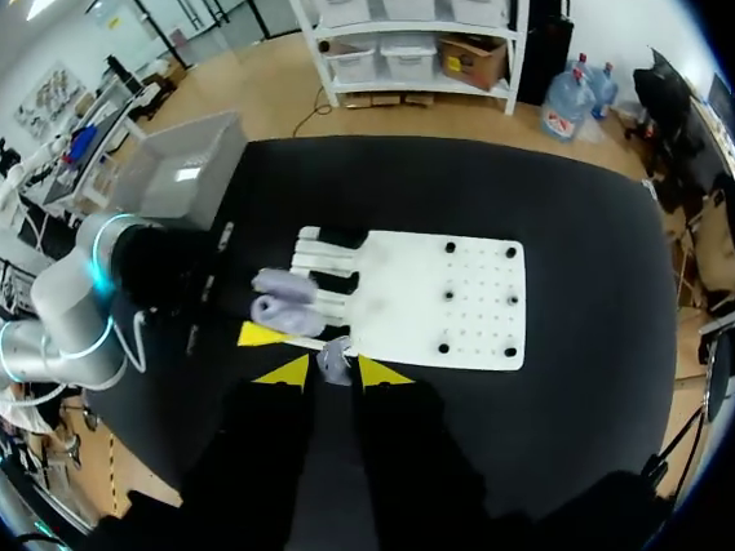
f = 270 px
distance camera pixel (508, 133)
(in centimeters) roughly 128.5 centimeters
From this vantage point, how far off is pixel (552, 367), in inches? roughly 10.3 inches
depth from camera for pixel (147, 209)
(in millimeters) roughly 465 millimeters
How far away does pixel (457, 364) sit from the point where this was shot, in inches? roughly 11.0 inches
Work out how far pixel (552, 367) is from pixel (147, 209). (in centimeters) roughly 79.7 centimeters
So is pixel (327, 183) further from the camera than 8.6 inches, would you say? yes
